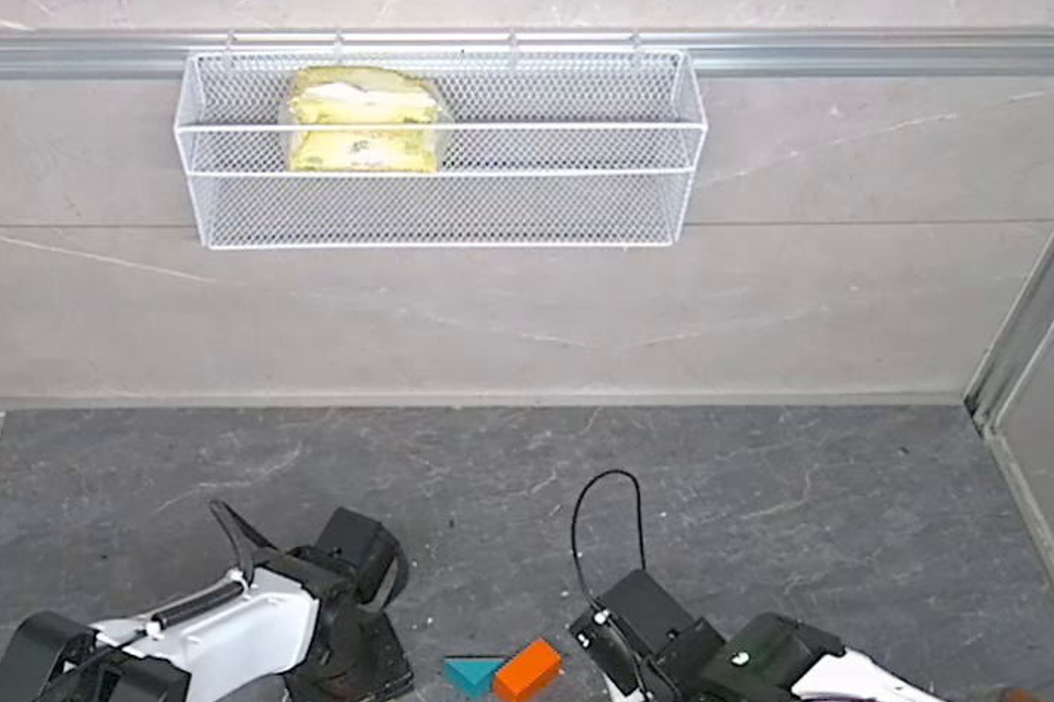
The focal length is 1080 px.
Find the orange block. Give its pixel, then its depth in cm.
(531, 671), 98.1 cm
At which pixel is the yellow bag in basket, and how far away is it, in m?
(346, 120), 0.892 m
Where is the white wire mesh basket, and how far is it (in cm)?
(529, 160), 90.1 cm
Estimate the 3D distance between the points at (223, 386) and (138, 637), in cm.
71.2
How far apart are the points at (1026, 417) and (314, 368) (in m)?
0.816
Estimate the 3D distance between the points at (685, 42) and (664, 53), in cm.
2.5
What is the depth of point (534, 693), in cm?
99.1
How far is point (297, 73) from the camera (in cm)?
92.5
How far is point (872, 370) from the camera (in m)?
1.241
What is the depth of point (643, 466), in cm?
117.5
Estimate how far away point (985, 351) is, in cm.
122.1
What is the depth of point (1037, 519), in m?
1.197
